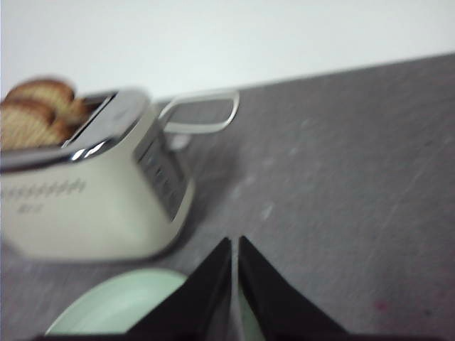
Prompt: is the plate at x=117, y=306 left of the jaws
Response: Yep.

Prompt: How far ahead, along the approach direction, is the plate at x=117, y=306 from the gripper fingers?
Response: 17.8 cm.

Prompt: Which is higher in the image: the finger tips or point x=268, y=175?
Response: Point x=268, y=175.

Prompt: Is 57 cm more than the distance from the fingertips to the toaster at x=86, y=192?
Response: Yep.

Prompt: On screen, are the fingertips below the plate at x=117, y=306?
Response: Nope.

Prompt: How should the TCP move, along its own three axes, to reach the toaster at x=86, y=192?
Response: 14.8 cm left, then 6.7 cm down, then 18.9 cm forward.

